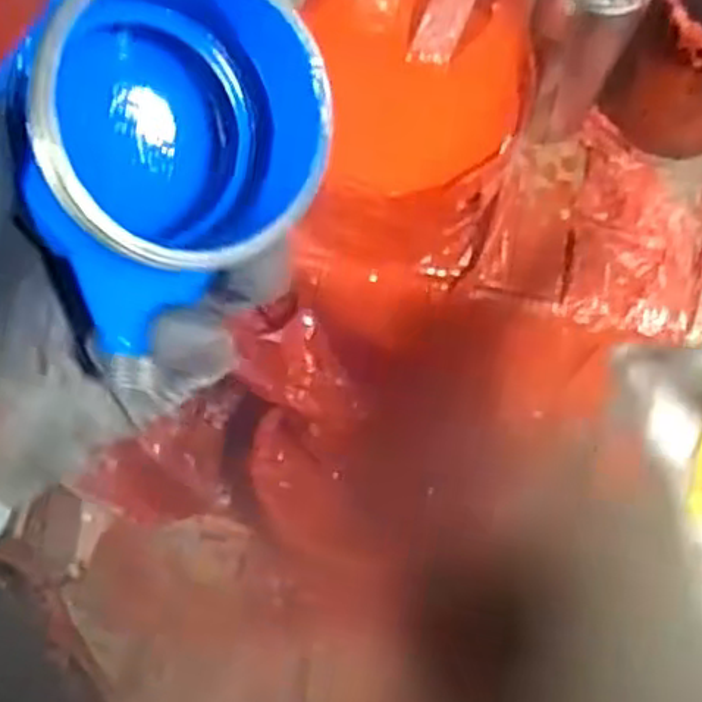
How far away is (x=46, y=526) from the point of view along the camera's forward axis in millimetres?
809

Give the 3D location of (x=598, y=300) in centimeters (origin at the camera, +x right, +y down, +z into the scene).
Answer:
(16.5, -3.4, 66.3)

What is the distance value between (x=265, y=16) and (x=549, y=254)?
0.443m

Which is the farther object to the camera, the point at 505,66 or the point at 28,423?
the point at 505,66

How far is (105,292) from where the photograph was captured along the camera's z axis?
270mm

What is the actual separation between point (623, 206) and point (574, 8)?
0.163 meters

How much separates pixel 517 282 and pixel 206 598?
1.237ft

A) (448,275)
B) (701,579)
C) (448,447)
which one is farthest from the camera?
(448,447)

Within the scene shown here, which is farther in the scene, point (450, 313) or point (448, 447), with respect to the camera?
point (448, 447)

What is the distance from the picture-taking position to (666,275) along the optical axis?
2.177 feet

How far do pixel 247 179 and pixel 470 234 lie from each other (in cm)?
38.0

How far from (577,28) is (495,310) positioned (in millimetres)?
188

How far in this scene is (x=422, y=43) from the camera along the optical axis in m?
0.595

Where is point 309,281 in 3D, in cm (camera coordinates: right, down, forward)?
(-3.0, -4.8, 66.8)

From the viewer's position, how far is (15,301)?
0.941 ft

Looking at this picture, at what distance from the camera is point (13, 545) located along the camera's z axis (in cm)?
78.9

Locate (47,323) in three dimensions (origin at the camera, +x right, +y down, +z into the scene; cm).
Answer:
(-9.6, -0.9, 29.7)

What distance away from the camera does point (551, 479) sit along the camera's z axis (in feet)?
2.447

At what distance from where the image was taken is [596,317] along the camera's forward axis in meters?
0.665

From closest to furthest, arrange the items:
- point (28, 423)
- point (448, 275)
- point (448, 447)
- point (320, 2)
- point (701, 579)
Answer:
point (28, 423)
point (701, 579)
point (320, 2)
point (448, 275)
point (448, 447)

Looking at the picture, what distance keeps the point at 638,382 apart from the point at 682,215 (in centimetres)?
32.7

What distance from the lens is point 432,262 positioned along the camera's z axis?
2.130 ft

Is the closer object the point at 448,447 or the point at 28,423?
the point at 28,423
